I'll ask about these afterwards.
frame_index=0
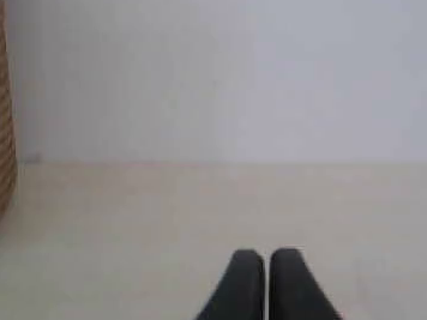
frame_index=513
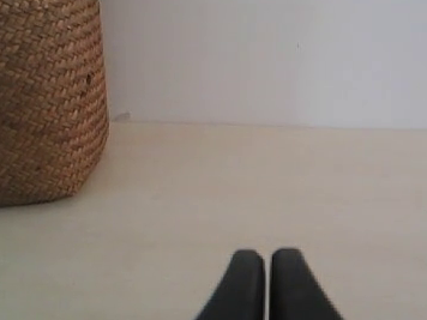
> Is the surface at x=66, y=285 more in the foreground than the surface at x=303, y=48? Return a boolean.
true
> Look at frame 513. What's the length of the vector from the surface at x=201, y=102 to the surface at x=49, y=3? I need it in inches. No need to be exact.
roughly 10 inches
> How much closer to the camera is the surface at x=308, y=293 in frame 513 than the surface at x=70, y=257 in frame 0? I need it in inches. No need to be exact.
17 inches
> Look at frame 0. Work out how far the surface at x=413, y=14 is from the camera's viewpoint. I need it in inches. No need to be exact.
roughly 24 inches
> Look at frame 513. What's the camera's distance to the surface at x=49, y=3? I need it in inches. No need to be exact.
roughly 19 inches
